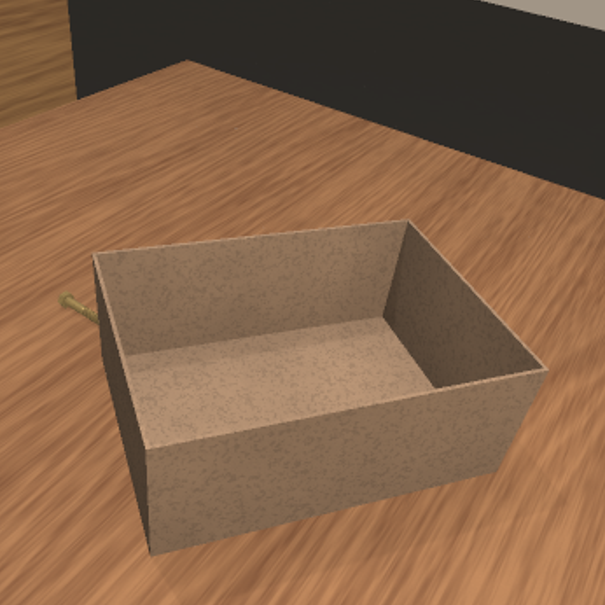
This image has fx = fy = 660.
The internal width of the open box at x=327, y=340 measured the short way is 4.4 inches.
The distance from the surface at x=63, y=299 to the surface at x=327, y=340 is 5.6 inches.
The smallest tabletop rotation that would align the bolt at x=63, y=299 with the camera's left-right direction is 34 deg.
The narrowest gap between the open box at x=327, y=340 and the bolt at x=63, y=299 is 0.7 inches.
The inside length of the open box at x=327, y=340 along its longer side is 6.1 inches.
